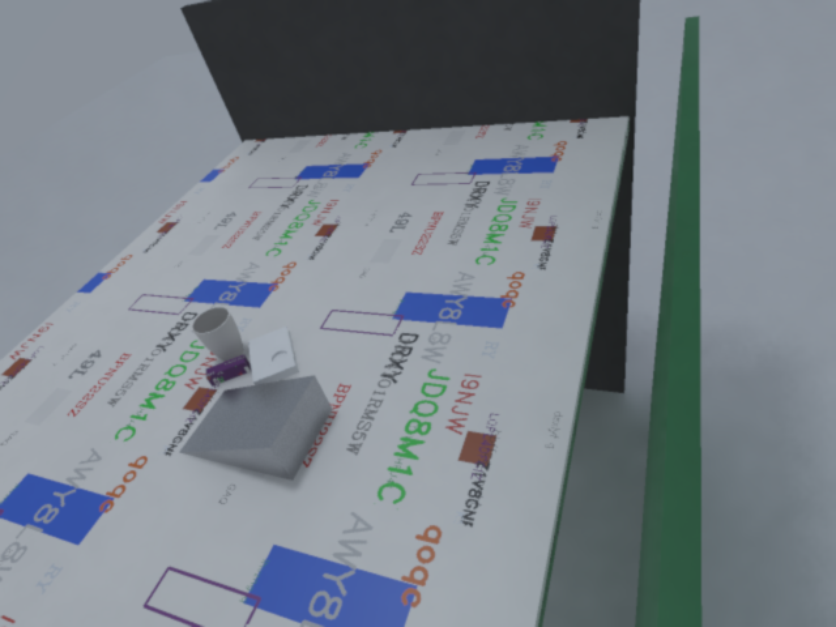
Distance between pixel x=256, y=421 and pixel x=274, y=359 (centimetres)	13.0 cm
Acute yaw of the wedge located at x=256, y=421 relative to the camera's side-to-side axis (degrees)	21 degrees
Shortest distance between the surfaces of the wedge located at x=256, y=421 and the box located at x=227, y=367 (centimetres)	1.4 cm
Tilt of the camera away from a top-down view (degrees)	49 degrees
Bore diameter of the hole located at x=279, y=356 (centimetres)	2.2 cm
